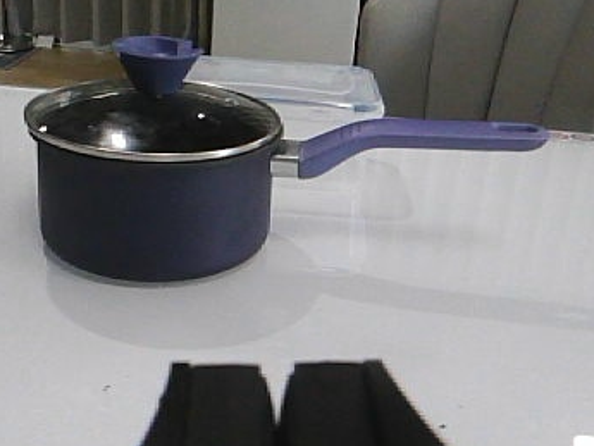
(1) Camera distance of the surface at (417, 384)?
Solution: 0.472 metres.
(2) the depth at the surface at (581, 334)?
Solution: 0.538 metres.
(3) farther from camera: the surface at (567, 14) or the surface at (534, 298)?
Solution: The surface at (567, 14).
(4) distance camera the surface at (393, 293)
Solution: 0.563 metres.
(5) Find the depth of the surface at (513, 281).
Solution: 0.597 metres.
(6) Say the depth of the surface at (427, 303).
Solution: 0.555 metres.
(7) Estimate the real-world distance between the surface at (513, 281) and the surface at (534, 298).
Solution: 0.025 metres.
